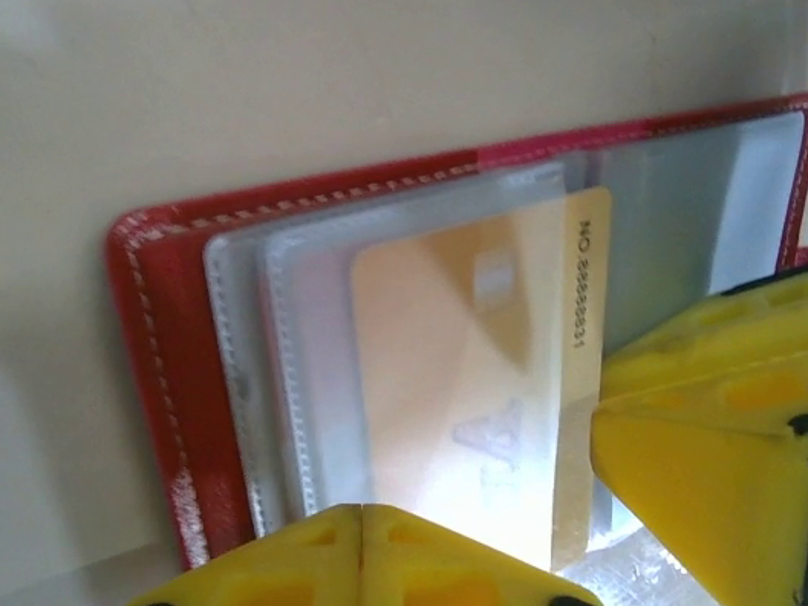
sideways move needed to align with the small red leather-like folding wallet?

Best guess: 0.072 m to the right.

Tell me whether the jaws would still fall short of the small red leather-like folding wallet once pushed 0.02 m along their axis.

Yes

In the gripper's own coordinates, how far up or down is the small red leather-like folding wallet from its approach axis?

Around 0.042 m up, I think.

